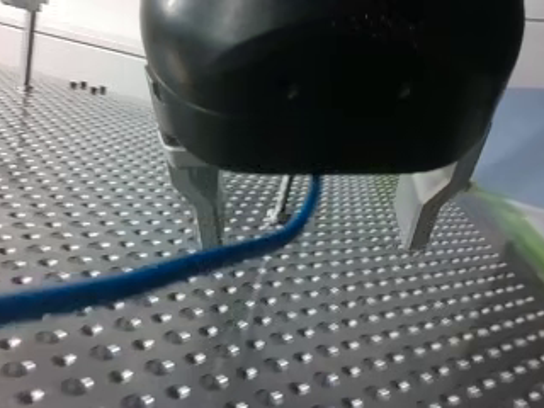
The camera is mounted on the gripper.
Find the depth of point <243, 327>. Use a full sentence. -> In camera coordinates, point <243, 327> has a depth of 8.6 in.
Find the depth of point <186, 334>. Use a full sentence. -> In camera coordinates, point <186, 334> has a depth of 8.0 in.
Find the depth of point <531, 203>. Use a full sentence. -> In camera coordinates, point <531, 203> has a depth of 34.1 in.
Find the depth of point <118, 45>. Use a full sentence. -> In camera coordinates, point <118, 45> has a depth of 48.0 in.
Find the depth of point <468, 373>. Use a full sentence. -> In camera coordinates, point <468, 373> has a depth of 8.9 in.
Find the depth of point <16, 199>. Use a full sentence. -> In camera coordinates, point <16, 199> has a depth of 11.5 in.
